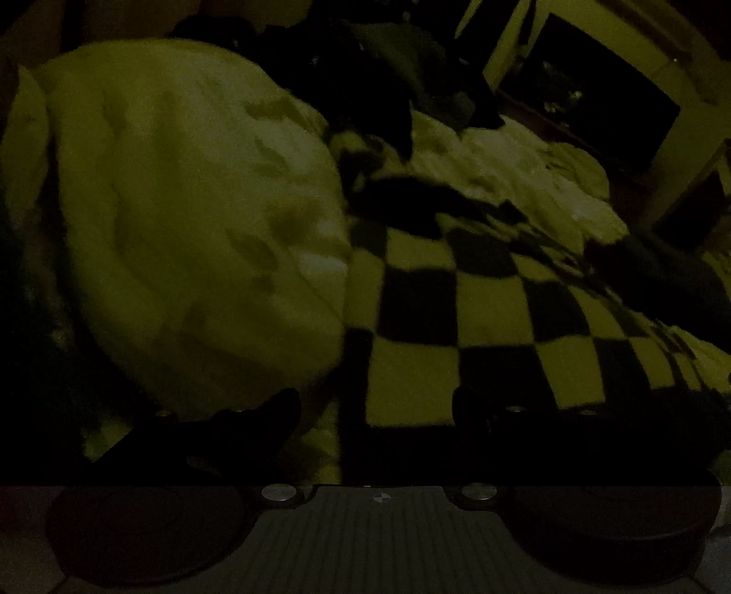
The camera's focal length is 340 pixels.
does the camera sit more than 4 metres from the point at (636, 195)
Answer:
no
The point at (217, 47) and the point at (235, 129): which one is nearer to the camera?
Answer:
The point at (235, 129) is closer to the camera.
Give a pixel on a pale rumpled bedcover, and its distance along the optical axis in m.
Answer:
(192, 220), 0.146 metres
